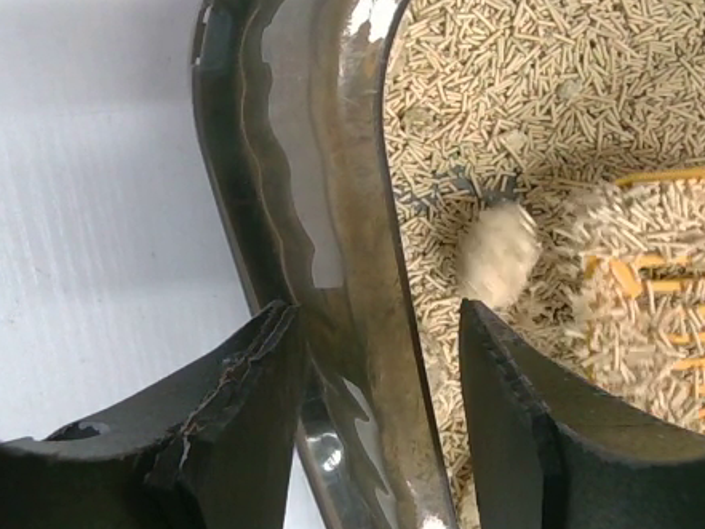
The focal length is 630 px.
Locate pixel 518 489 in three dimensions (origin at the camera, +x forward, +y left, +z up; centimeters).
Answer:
(8.3, -2.2, -3.0)

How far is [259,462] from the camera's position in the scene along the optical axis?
0.336ft

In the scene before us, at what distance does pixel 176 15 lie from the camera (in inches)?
7.73

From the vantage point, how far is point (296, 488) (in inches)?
9.23

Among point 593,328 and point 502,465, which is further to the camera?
point 593,328

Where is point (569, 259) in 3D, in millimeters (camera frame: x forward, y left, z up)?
(216, -76, 2)

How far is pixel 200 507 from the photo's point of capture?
0.071 m

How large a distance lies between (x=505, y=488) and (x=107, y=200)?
16.1 cm

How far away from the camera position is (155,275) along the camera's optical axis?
21.2 cm

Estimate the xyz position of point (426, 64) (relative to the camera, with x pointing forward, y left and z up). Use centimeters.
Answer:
(19.6, -2.3, 6.4)

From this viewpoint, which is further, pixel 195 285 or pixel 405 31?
pixel 195 285

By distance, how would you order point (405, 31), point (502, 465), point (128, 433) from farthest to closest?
point (405, 31)
point (502, 465)
point (128, 433)

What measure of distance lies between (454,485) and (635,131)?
13.7 centimetres

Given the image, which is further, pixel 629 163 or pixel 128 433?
pixel 629 163

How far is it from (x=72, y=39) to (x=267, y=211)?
121 millimetres

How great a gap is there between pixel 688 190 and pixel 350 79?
6.37 inches

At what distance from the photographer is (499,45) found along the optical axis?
197 mm

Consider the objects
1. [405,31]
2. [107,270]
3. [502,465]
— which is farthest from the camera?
[107,270]

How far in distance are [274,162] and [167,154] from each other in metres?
0.106

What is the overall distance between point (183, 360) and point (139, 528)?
0.552ft

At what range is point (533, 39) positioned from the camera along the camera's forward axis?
0.649ft

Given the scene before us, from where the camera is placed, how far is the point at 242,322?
220 millimetres

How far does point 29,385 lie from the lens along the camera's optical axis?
214 millimetres
